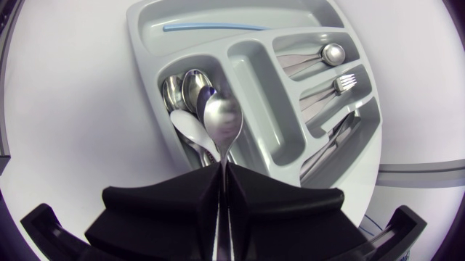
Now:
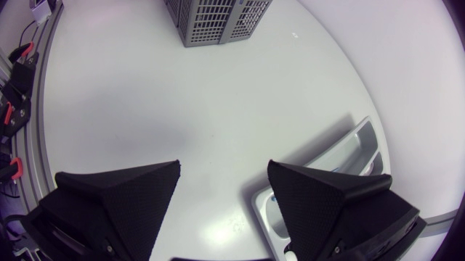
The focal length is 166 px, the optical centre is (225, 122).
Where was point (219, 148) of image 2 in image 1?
out of view
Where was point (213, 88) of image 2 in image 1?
out of view
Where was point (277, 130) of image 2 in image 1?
out of view
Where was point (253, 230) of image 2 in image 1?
[132, 64]
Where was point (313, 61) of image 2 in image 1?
out of view
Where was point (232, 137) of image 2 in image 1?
out of view
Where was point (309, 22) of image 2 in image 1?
out of view
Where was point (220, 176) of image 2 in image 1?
[112, 12]
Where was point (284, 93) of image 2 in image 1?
out of view
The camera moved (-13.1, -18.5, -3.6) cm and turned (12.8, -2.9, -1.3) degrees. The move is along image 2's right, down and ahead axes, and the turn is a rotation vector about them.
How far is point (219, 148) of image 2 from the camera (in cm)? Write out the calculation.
Match in image 1: out of view, so can't triangulate
Estimated depth ≈ 22.7 cm
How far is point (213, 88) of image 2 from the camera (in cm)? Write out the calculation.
Match in image 1: out of view, so can't triangulate
Estimated depth ≈ 25.6 cm
